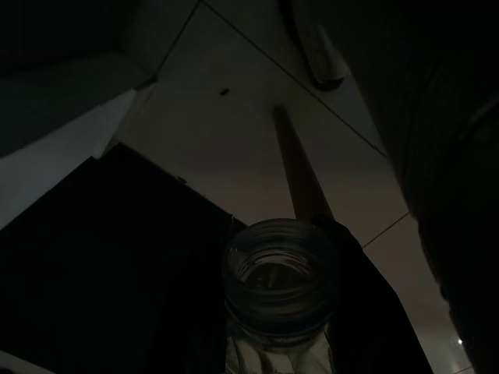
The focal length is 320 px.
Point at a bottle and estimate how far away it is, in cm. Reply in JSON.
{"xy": [274, 259], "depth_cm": 8.4}
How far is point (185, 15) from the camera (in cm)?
52.2
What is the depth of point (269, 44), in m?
0.536
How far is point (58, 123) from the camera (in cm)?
30.6
